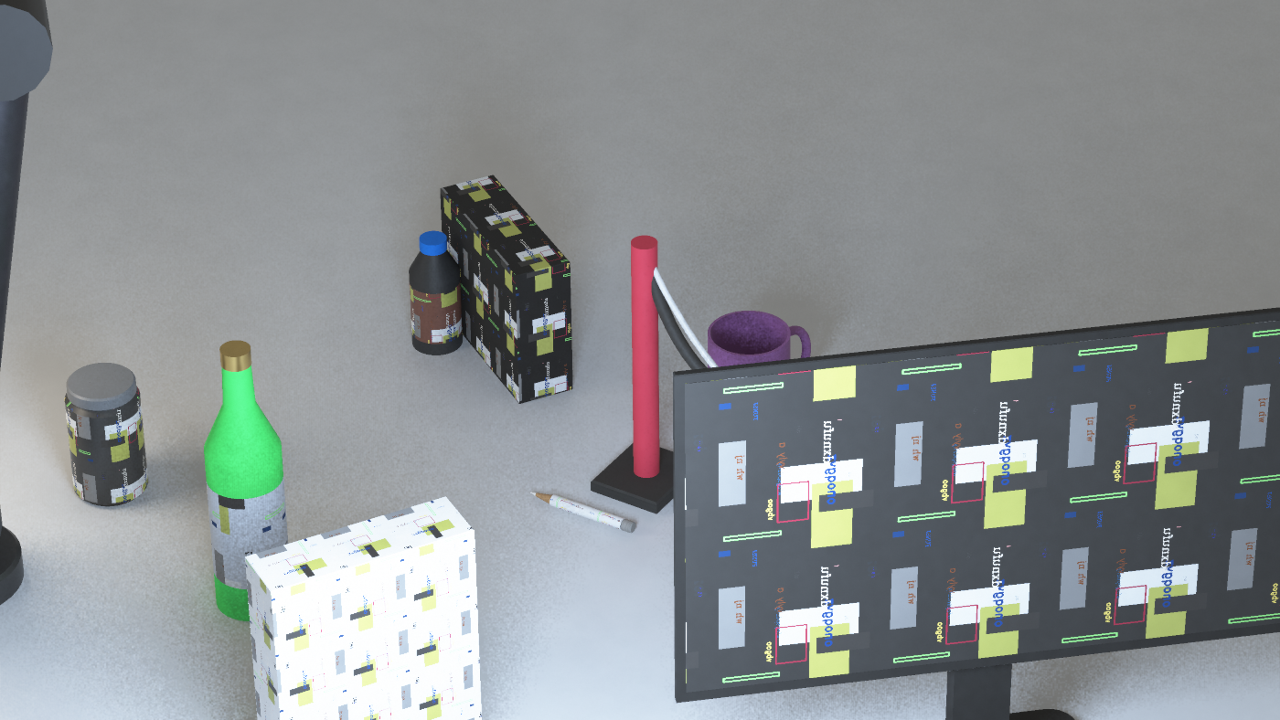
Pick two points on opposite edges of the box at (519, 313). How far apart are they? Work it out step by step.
Real span ~ 25.6 cm
Opposite edges: (491, 176), (537, 399)
Apparent span = sqrt((537 - 491)**2 + (399 - 176)**2) = 228 px
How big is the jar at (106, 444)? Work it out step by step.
Real span ~ 14.9 cm
Opposite edges: (99, 362), (112, 505)
Apparent span = sqrt((112 - 99)**2 + (505 - 362)**2) = 144 px
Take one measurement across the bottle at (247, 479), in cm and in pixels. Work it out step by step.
Real span ~ 7.4 cm
Opposite edges: (207, 483), (282, 477)
Apparent span = sqrt((282 - 207)**2 + (483 - 477)**2) = 75 px
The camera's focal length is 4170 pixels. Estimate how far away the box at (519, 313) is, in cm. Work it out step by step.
Distance from the camera = focal length * real span / apparent span = 4170 * 25.6 / 228 = 468.2 cm
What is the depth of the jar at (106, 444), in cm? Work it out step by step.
Distance from the camera = focal length * real span / apparent span = 4170 * 14.9 / 144 = 431.5 cm
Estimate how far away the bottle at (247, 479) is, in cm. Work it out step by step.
Distance from the camera = focal length * real span / apparent span = 4170 * 7.4 / 75 = 411.4 cm
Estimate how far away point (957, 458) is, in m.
3.72
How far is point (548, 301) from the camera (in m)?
4.42
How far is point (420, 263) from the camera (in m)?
4.50
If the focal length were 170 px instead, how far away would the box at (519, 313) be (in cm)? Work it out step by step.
Distance from the camera = focal length * real span / apparent span = 170 * 25.6 / 228 = 19.1 cm
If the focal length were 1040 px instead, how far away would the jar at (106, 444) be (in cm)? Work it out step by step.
Distance from the camera = focal length * real span / apparent span = 1040 * 14.9 / 144 = 107.6 cm
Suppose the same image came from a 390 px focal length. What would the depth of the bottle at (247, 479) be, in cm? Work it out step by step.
Distance from the camera = focal length * real span / apparent span = 390 * 7.4 / 75 = 38.5 cm
